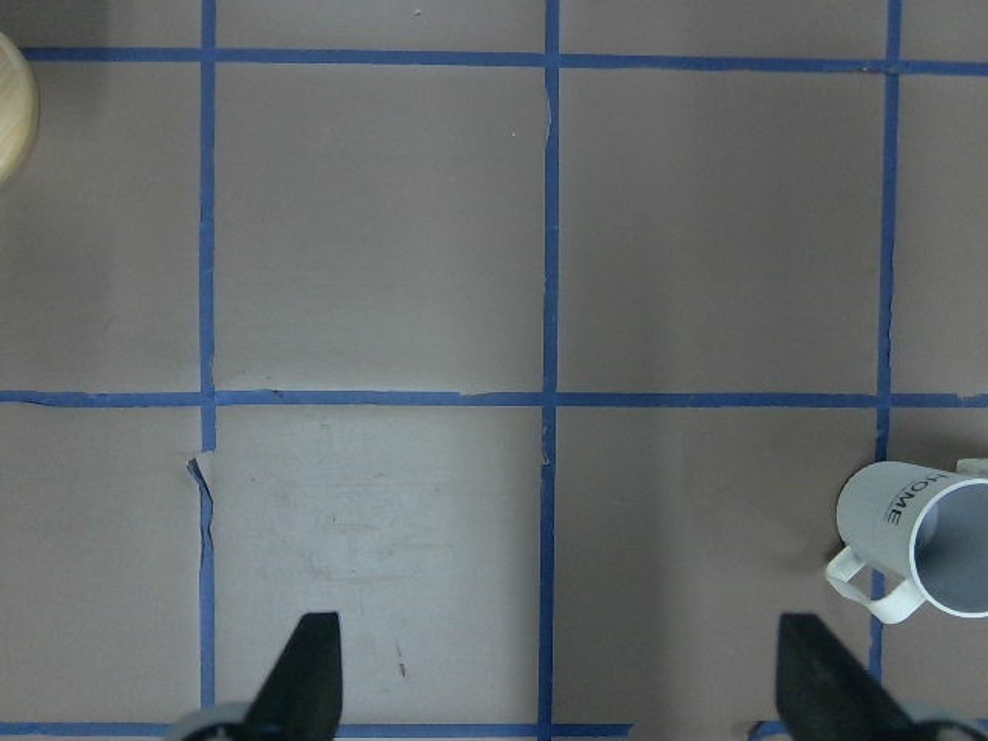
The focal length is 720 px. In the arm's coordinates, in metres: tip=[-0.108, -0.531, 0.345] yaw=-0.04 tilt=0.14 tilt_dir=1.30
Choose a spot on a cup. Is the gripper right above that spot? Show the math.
Cup: at (911, 521)
Where the gripper would land: (504, 464)
Gap right in the picture ~ 0.238 m
Gap up in the picture ~ -0.028 m
Picture right, in the arm's axes = (cos(yaw), sin(yaw)) = (cos(-0.04), sin(-0.04)) = (0.999, -0.040)
Picture up, in the arm's axes = (-sin(yaw), cos(yaw)) = (0.040, 0.999)
Move = gap right * picture right + gap up * picture up = 0.238 * (0.999, -0.040) + (-0.028) * (0.040, 0.999) = (0.237, -0.037) m
Target = tip + move = (-0.108, -0.531) + (0.237, -0.037) = (0.129, -0.568) m
Length of the move = sqrt(0.237**2 + (-0.037)**2) = 0.240 m
Lined up (within 0.02 m)? 0.240 >= 0.02, so no
